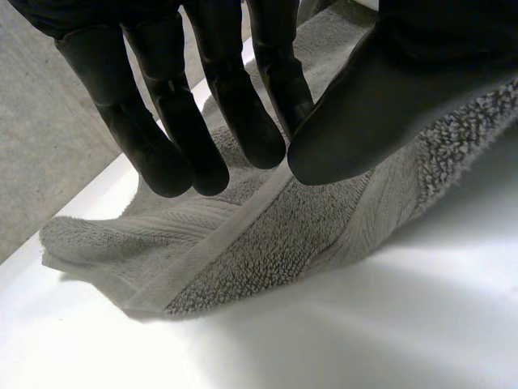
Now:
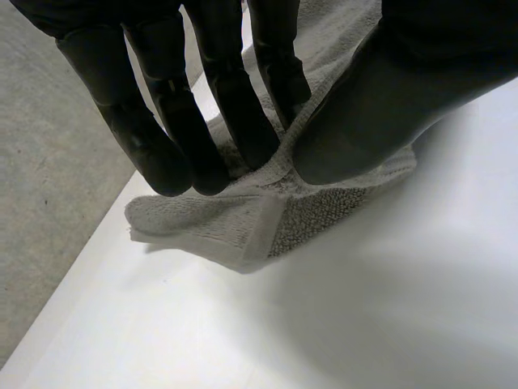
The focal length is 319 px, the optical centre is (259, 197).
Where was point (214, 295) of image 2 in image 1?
[95, 356]
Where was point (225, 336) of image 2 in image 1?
out of view
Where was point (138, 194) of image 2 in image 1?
[88, 203]
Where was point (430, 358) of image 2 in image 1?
out of view
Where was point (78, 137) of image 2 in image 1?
[40, 130]
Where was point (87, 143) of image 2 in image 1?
[49, 138]
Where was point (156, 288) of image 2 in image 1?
[51, 325]
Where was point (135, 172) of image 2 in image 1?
[96, 177]
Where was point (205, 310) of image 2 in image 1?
[80, 375]
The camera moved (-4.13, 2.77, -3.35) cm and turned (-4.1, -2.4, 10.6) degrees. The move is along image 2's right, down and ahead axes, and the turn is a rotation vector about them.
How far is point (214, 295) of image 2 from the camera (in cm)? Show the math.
Same point in image 1: (95, 356)
Lens distortion: small
Corrected for the turn = (95, 356) rotated by (4.1, 2.4, -10.6) degrees = (145, 350)
Parallax in x = 145 - 214 = -69 px
Pixels from centre = 145 - 259 = -114 px
Depth = (focal length * move right - pixels from centre * move ahead) / parallax = (319 * (-4.13) - (-114) * (-3.35)) / (-69) = (-1317.47 - 381.9) / (-69) = -1699.37 / (-69) = 24.6 cm
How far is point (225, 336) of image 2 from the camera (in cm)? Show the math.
Same point in image 1: out of view, so can't triangulate
Estimated depth ≈ 21.0 cm
